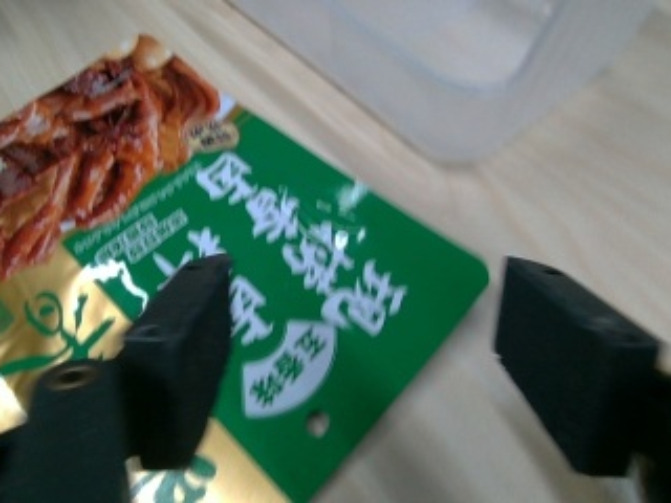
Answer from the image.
Could you figure out which of pixel 663,122 and pixel 550,384 is farther away?
pixel 663,122

Could you figure out which of pixel 143,279 and pixel 49,166 is farther away?
pixel 49,166

Could you figure out which of pixel 428,89 and pixel 525,302 is farther away?
pixel 428,89

Depth estimate for pixel 135,225, please. No need to be exact.
18 centimeters

how far is pixel 49,166 from pixel 428,89 in real life
No need to be exact.
16 centimeters

